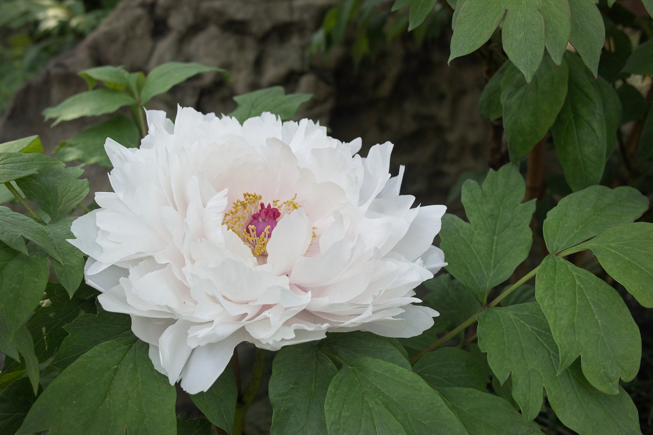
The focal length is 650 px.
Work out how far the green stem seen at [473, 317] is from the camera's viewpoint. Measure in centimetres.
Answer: 31.9
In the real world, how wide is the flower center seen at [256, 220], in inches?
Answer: 1.4
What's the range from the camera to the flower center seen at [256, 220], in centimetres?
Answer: 32.9
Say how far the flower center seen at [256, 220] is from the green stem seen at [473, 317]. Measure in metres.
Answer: 0.119
